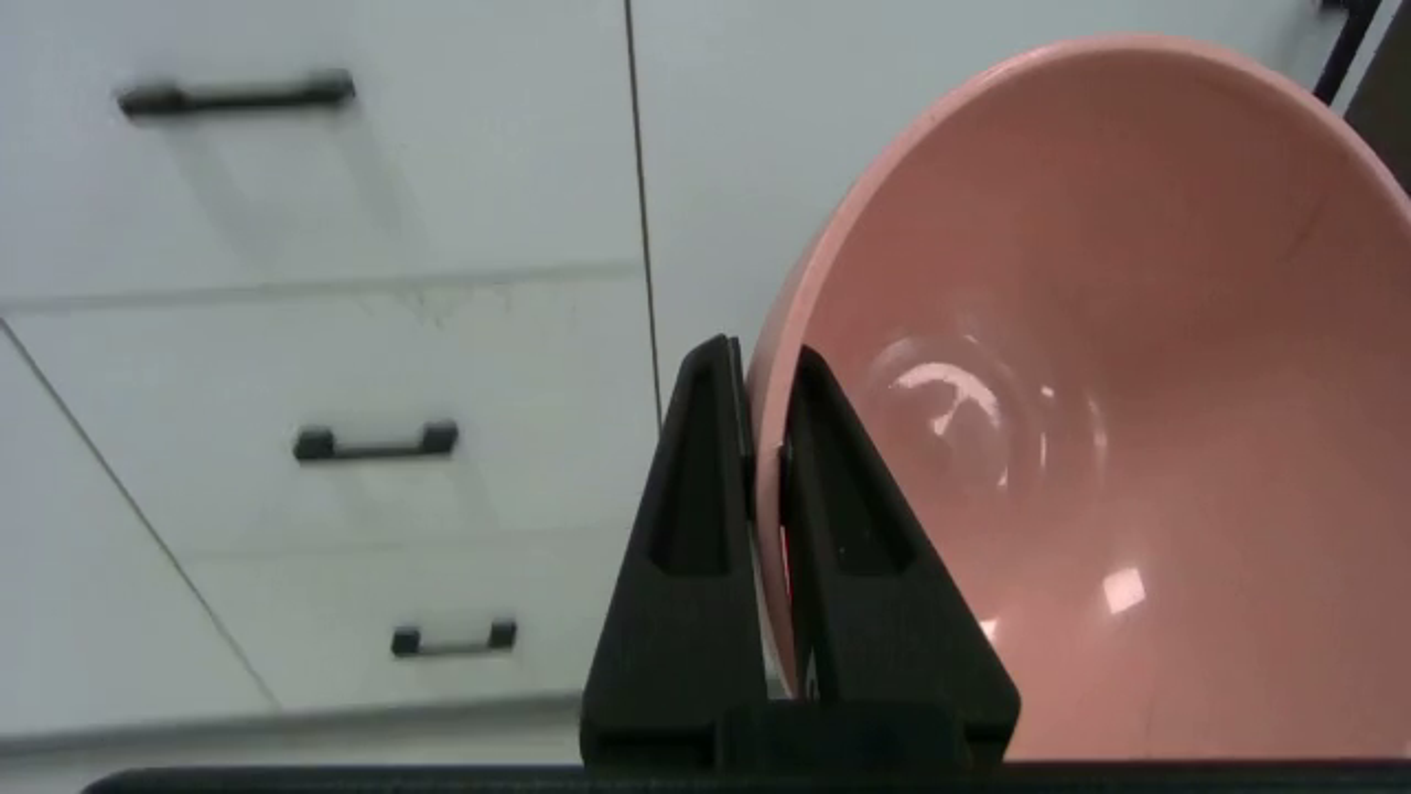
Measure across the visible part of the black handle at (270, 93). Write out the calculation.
Physical span ≈ 10.6 cm
Edges: (120, 102), (353, 89)
Apparent span = √((353 − 120)² + (102 − 89)²) = 233 px
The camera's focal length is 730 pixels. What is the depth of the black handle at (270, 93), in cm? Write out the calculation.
Depth = focal length × physical span / apparent span = 730 × 10.6 / 233 = 33.2 cm
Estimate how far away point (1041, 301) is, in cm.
17.1
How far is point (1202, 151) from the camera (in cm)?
14.3
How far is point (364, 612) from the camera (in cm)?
59.9
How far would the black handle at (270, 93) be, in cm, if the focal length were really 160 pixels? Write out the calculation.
Depth = focal length × physical span / apparent span = 160 × 10.6 / 233 = 7.3 cm
